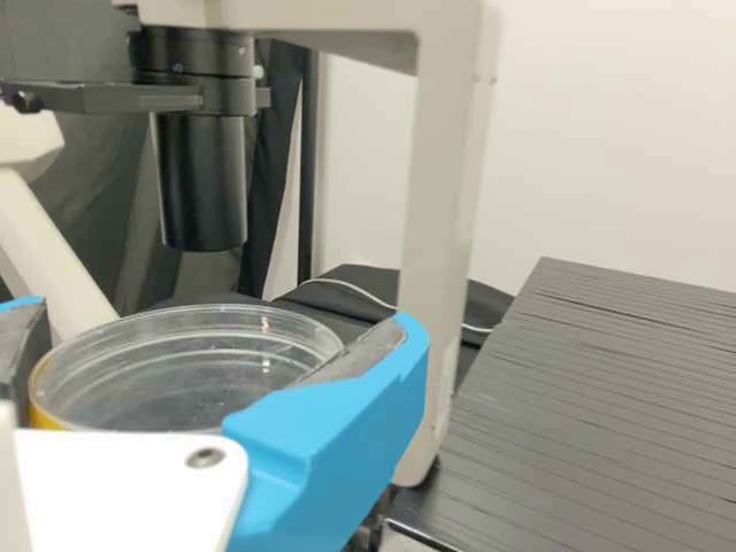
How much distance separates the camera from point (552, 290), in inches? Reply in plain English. 21.5 inches from the camera.
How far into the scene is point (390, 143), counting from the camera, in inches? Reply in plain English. That's 37.0 inches.
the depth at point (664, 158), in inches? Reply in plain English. It's 29.9 inches away.
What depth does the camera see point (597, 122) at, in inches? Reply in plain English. That's 30.7 inches.
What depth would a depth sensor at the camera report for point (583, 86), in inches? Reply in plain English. 30.5 inches, roughly.
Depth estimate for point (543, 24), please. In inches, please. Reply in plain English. It's 30.6 inches away.
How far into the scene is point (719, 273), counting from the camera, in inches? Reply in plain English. Somewhere near 30.6 inches.
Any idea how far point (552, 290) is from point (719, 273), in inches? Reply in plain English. 16.0 inches
